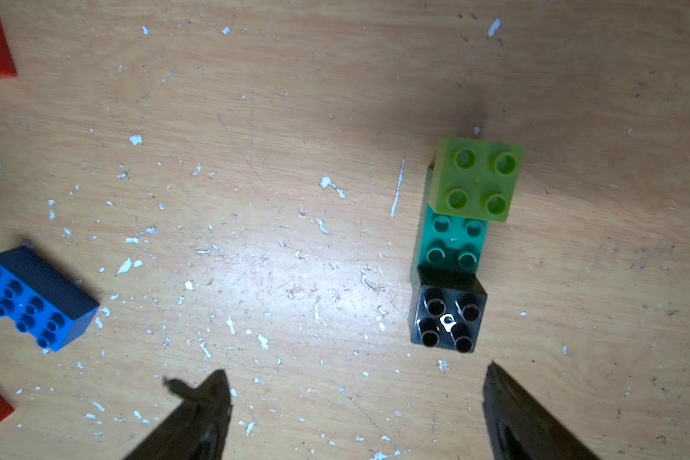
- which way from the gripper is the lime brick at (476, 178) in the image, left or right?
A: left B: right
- B
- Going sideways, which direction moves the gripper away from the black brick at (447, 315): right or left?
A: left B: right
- A
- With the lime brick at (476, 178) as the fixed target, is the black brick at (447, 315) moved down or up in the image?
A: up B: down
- A
